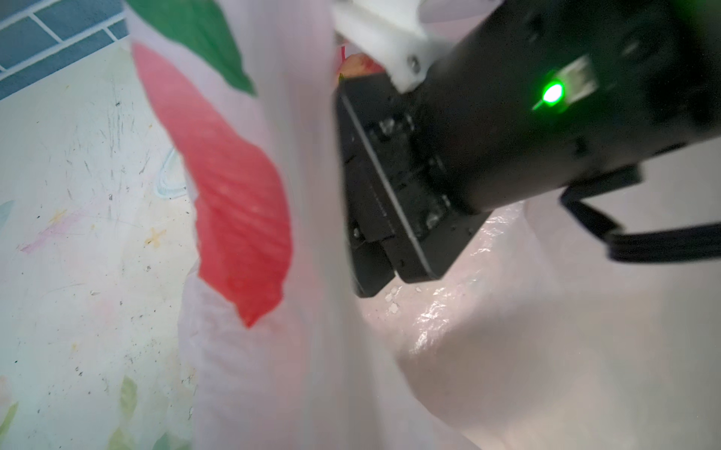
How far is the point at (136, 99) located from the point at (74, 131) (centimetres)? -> Close to 8 cm.
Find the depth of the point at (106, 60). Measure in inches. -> 14 in from the camera.
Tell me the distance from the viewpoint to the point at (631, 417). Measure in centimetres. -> It's 16 cm away.
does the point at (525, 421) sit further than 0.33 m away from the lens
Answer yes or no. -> No.
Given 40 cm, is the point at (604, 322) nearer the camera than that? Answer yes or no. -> Yes.
